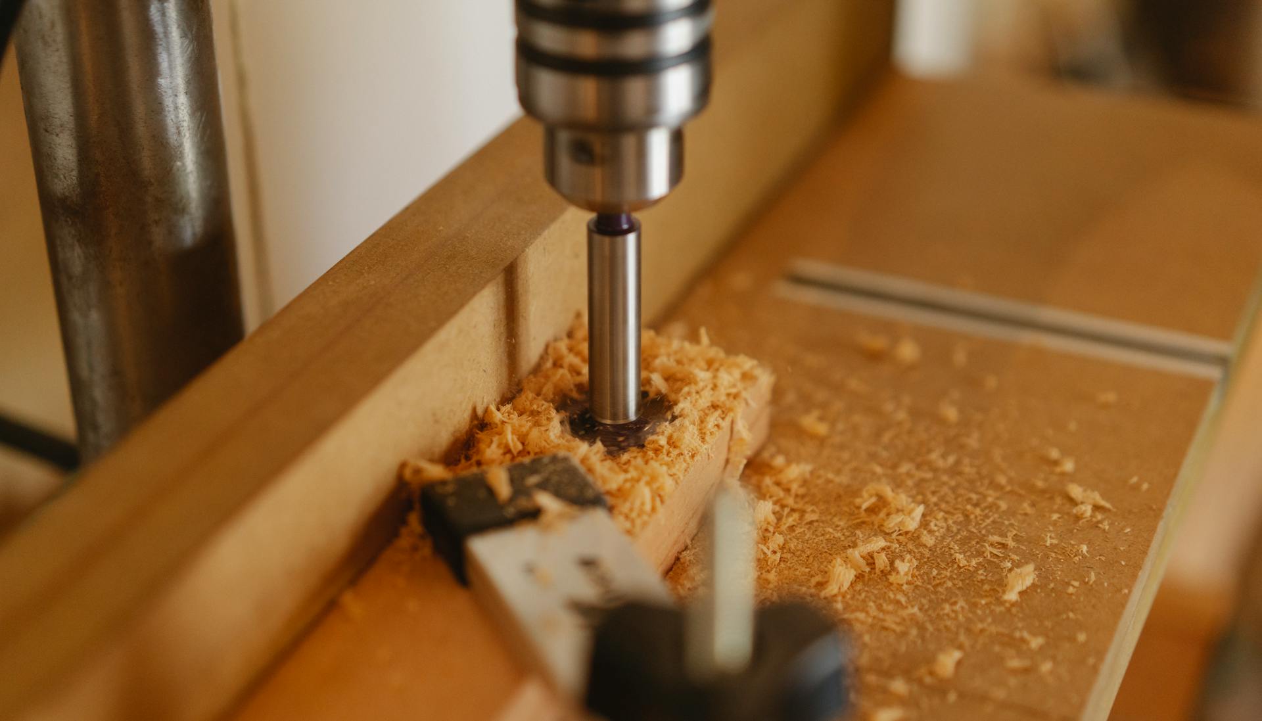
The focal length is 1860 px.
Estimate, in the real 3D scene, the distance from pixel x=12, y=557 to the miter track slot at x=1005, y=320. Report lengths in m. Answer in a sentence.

A string stretched from pixel x=12, y=557 to the miter track slot at x=1005, y=320 would measure 0.353 m.

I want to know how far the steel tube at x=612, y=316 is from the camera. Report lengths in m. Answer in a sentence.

The picture puts the steel tube at x=612, y=316 at a depth of 0.492 m.

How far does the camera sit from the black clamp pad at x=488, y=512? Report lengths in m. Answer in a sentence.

From the lens, the black clamp pad at x=488, y=512 is about 0.461 m away.

